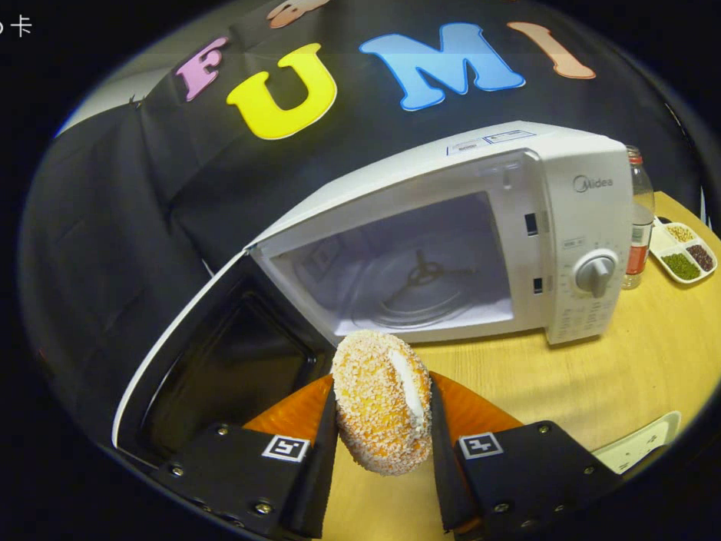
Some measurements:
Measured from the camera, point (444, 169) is 16 centimeters away.
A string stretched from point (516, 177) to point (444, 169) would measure 5 centimeters.
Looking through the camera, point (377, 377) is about 11 centimeters away.
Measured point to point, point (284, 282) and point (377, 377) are 24 centimeters apart.
